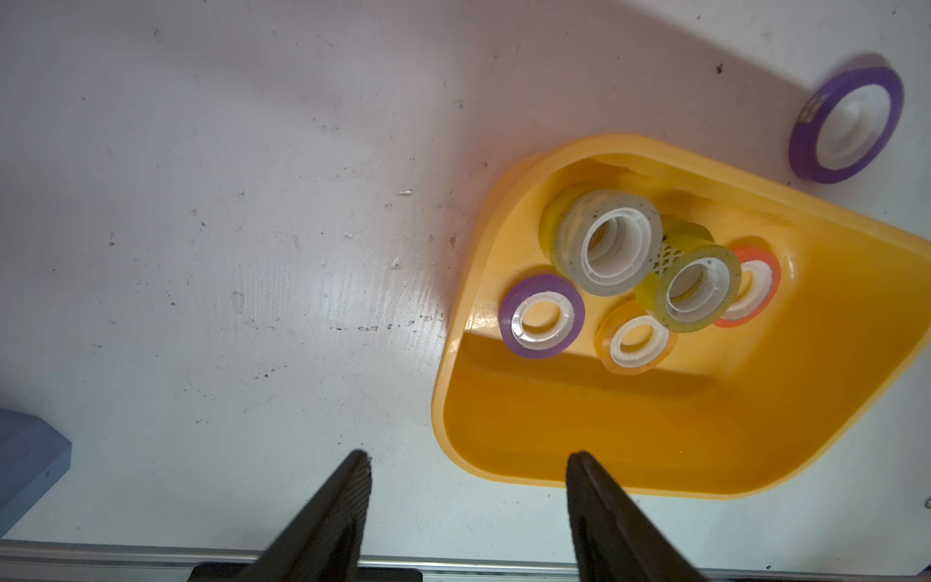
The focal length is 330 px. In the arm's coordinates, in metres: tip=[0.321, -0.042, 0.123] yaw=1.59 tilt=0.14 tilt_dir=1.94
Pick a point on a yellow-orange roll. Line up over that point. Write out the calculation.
Yellow-orange roll: at (635, 338)
Spot straight below the gripper: (451, 365)
Error right in the picture ≈ 0.131 m
Error up in the picture ≈ -0.037 m (measured in the arm's xy plane; from this camera angle, the point appears above the landing spot)
Picture right, in the arm's axes = (cos(yaw), sin(yaw)) = (cos(1.59), sin(1.59)) = (-0.019, 1.000)
Picture up, in the arm's axes = (-sin(yaw), cos(yaw)) = (-1.000, -0.019)
Move = error right × picture right + error up × picture up = 0.131 × (-0.019, 1.000) + (-0.037) × (-1.000, -0.019) = (0.035, 0.132) m
New position = tip + move = (0.321, -0.042) + (0.035, 0.132) = (0.356, 0.090) m
Distance to move = √(0.035² + 0.132²) = 0.137 m
Already lined up (within 0.02 m)? 0.137 ≥ 0.02, so no
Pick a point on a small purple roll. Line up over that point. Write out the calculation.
Small purple roll: at (541, 315)
Spot straight below the gripper: (451, 365)
Error right in the picture ≈ 0.063 m
Error up in the picture ≈ -0.015 m (measured in the arm's xy plane; from this camera angle, the point appears above the landing spot)
Picture right, in the arm's axes = (cos(yaw), sin(yaw)) = (cos(1.59), sin(1.59)) = (-0.019, 1.000)
Picture up, in the arm's axes = (-sin(yaw), cos(yaw)) = (-1.000, -0.019)
Move = error right × picture right + error up × picture up = 0.063 × (-0.019, 1.000) + (-0.015) × (-1.000, -0.019) = (0.014, 0.063) m
New position = tip + move = (0.321, -0.042) + (0.014, 0.063) = (0.335, 0.021) m
Distance to move = √(0.014² + 0.063²) = 0.065 m
Already lined up (within 0.02 m)? 0.065 ≥ 0.02, so no
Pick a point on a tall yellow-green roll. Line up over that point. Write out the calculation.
Tall yellow-green roll: at (698, 286)
Spot straight below the gripper: (451, 365)
Error right in the picture ≈ 0.143 m
Error up in the picture ≈ 0.010 m
Picture right, in the arm's axes = (cos(yaw), sin(yaw)) = (cos(1.59), sin(1.59)) = (-0.019, 1.000)
Picture up, in the arm's axes = (-sin(yaw), cos(yaw)) = (-1.000, -0.019)
Move = error right × picture right + error up × picture up = 0.143 × (-0.019, 1.000) + 0.010 × (-1.000, -0.019) = (-0.013, 0.143) m
New position = tip + move = (0.321, -0.042) + (-0.013, 0.143) = (0.308, 0.101) m
Distance to move = √((-0.013)² + 0.143²) = 0.144 m
Already lined up (within 0.02 m)? 0.144 ≥ 0.02, so no
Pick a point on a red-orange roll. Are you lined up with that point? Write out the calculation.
Red-orange roll: at (755, 289)
Spot straight below the gripper: (451, 365)
Error right in the picture ≈ 0.205 m
Error up in the picture ≈ -0.004 m
Picture right, in the arm's axes = (cos(yaw), sin(yaw)) = (cos(1.59), sin(1.59)) = (-0.019, 1.000)
Picture up, in the arm's axes = (-sin(yaw), cos(yaw)) = (-1.000, -0.019)
Move = error right × picture right + error up × picture up = 0.205 × (-0.019, 1.000) + (-0.004) × (-1.000, -0.019) = (0.000, 0.205) m
New position = tip + move = (0.321, -0.042) + (0.000, 0.205) = (0.321, 0.163) m
Distance to move = √(0.000² + 0.205²) = 0.205 m
Lined up (within 0.02 m)? 0.205 ≥ 0.02, so no
